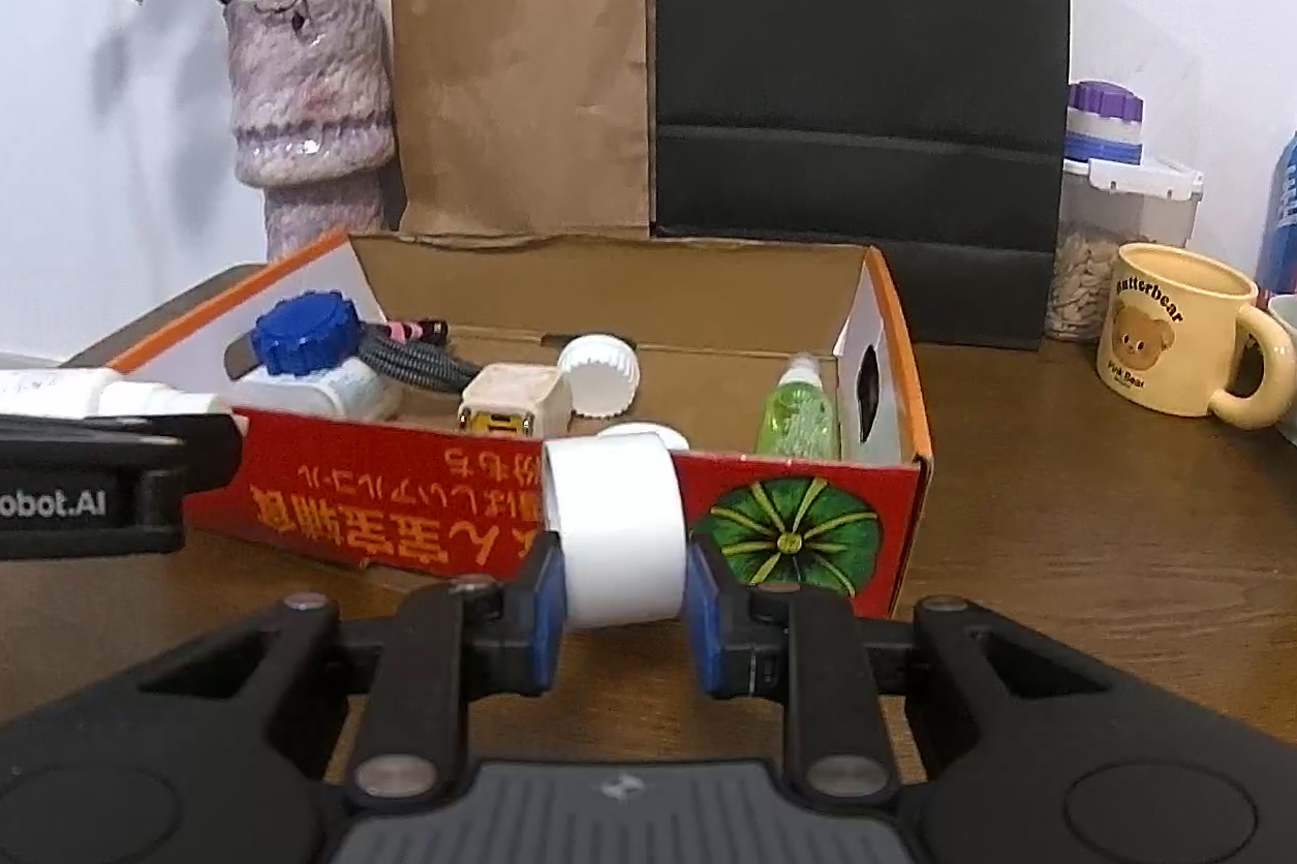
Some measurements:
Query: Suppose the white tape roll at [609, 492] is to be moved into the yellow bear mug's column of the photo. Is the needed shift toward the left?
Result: no
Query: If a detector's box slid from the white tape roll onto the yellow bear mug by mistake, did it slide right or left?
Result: right
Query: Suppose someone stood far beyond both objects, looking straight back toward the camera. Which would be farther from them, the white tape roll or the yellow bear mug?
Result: the white tape roll
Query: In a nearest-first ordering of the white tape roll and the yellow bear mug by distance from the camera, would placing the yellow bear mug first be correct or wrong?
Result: wrong
